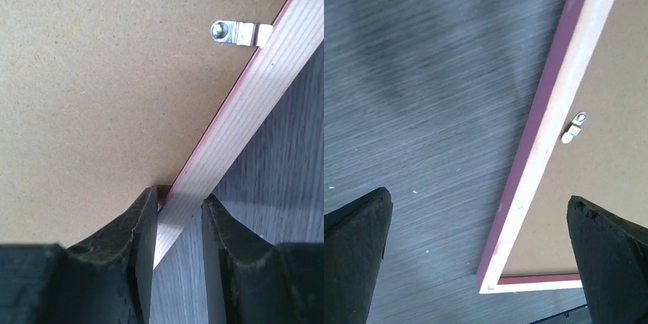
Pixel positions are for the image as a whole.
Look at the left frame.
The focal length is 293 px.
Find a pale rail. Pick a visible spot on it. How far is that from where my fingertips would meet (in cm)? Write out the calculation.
Where the fingertips would meet: pixel (180, 196), depth: about 14.9 cm
Pale rail: pixel (276, 64), depth: about 10.4 cm
Forward = object depth - fingertip depth = 10.4 - 14.9 = -4.5 cm
Right of the fingertips: about 3.5 cm
Down from the fingertips: about -5.2 cm
Distance = sqrt(forward^2 + right^2 + down^2) = sqrt((-4.5)^2 + 3.5^2 + (-5.2)^2) = 7.7 cm
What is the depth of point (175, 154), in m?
0.144
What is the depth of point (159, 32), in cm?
11.8
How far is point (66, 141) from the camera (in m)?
0.150
